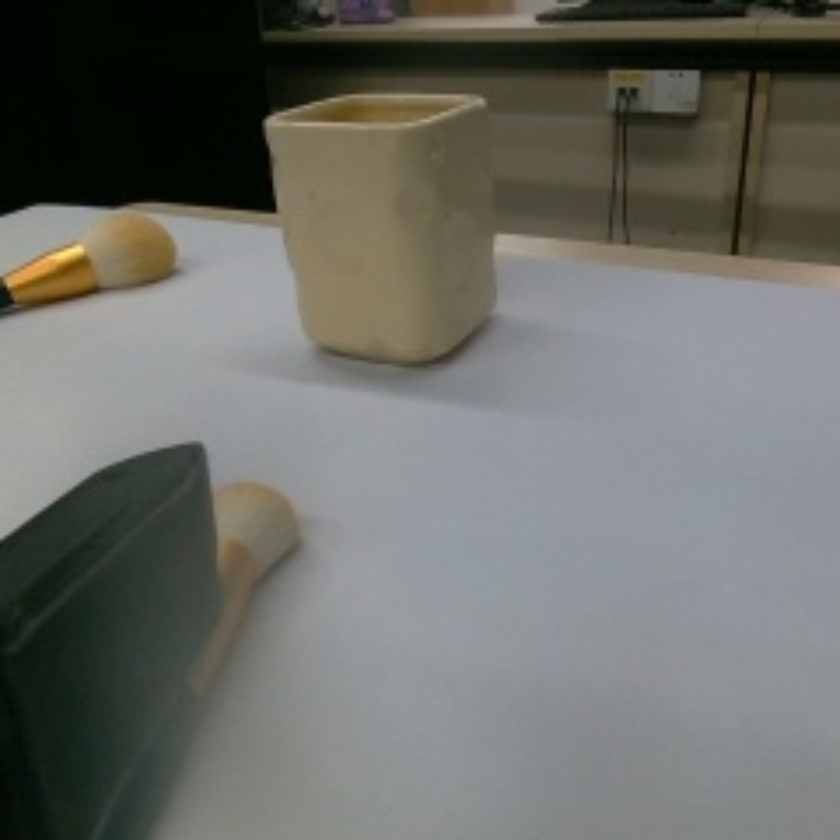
Question: What does the cup at pixel (x=383, y=180) measure across, in cm? Roughly is fine.
Answer: 9

Question: How much distance separates the camera from the cup at pixel (x=383, y=180), in cm? Roughly is fine.
Answer: 31

Question: If you measured straight from the cup at pixel (x=383, y=180) to the big makeup brush at pixel (x=120, y=257) with a ruler, what would you get, in cm? Roughly is fine.
Answer: 23

